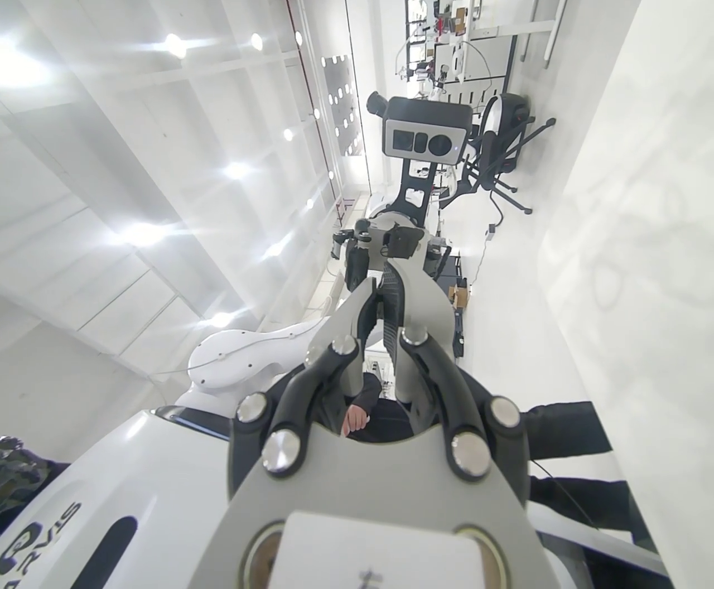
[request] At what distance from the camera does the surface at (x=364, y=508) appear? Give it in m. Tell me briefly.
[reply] Close to 0.05 metres.
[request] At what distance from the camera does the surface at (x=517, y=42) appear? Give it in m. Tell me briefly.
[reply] Close to 2.48 metres.
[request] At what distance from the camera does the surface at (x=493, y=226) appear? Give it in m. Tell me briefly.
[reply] Close to 3.12 metres.
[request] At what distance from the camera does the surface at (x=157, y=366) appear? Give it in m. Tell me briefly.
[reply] Close to 3.38 metres.
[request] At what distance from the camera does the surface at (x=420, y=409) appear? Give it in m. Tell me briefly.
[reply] Close to 0.08 metres.
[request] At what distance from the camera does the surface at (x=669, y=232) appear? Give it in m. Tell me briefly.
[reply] Close to 0.19 metres.
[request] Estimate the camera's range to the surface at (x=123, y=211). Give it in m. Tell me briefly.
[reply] 2.93 metres or so.
